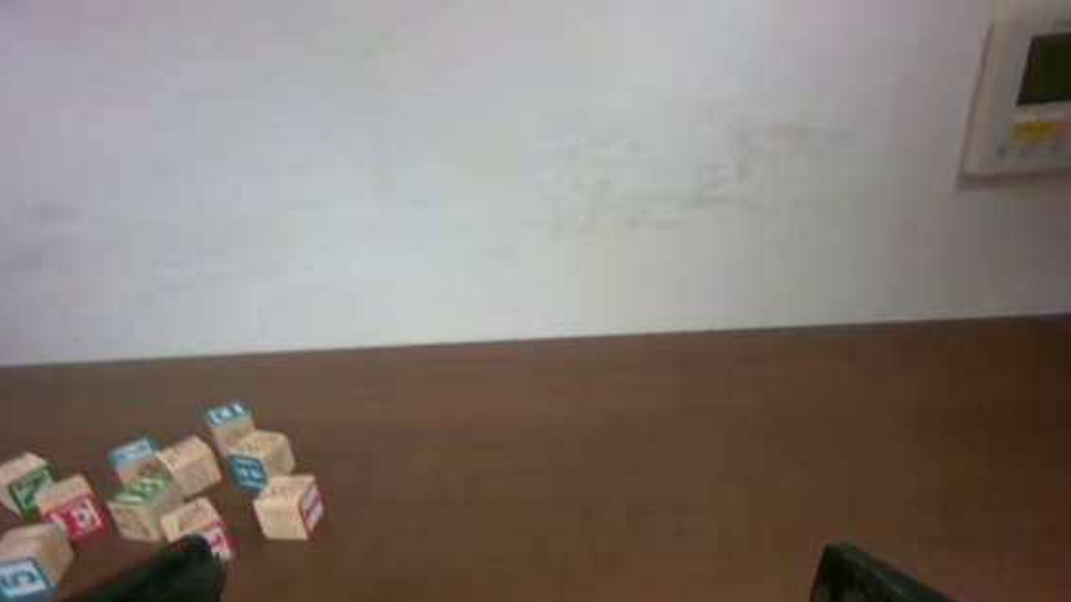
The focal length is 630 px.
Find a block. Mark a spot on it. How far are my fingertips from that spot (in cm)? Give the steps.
Where the fingertips would meet: pixel (511, 571), depth ≈ 9.5 cm
Block: pixel (29, 556), depth ≈ 36.9 cm
Ahead = object depth - fingertip depth = 36.9 - 9.5 = 27.4 cm
Right of the fingertips ≈ -28.9 cm
Down from the fingertips ≈ 9.3 cm
Distance = √(ahead² + right² + down²) = √(27.4² + (-28.9)² + 9.3²) = 40.9 cm
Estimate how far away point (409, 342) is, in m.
0.67
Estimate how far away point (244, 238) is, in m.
0.64
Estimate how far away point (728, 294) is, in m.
0.62
